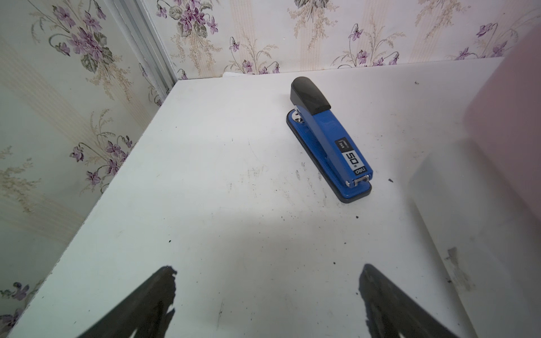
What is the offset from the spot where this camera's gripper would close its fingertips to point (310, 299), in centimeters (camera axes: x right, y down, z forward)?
(3.5, 5.0, 5.7)

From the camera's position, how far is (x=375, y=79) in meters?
0.32

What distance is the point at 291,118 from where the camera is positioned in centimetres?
27.7

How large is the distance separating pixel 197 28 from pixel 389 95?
1.171 ft

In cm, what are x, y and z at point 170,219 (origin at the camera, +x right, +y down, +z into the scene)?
(-10.8, 5.6, 21.2)

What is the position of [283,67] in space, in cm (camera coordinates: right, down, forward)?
(3.3, -19.6, 39.9)

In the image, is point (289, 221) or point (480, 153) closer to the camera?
point (480, 153)

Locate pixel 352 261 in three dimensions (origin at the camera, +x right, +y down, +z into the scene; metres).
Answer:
(0.074, 0.077, 0.164)

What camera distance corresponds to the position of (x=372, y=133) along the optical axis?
251 mm

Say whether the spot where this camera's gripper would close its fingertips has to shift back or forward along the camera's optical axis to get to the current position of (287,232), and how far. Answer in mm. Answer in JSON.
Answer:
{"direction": "forward", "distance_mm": 91}

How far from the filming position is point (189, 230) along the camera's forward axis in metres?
0.20

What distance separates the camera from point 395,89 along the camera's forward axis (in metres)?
0.30

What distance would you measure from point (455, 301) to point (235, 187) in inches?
8.27

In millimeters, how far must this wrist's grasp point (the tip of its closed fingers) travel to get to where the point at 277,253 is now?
85

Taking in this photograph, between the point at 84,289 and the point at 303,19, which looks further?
the point at 303,19

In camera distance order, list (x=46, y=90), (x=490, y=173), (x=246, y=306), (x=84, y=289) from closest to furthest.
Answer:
(x=490, y=173)
(x=246, y=306)
(x=84, y=289)
(x=46, y=90)

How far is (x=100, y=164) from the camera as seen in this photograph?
30.8cm

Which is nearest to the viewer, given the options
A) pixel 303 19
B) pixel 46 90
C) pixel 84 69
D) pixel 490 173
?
pixel 490 173

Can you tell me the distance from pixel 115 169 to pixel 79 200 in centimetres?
6.9

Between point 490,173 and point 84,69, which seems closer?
point 490,173

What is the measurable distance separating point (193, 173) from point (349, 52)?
360 millimetres

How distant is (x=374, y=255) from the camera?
165 millimetres

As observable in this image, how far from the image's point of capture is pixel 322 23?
1.122ft

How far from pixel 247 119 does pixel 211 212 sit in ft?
0.50

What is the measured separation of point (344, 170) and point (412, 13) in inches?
13.26

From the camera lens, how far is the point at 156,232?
0.671 feet

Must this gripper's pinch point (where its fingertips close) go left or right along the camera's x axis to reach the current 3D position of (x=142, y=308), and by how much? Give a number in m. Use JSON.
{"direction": "left", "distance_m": 0.047}
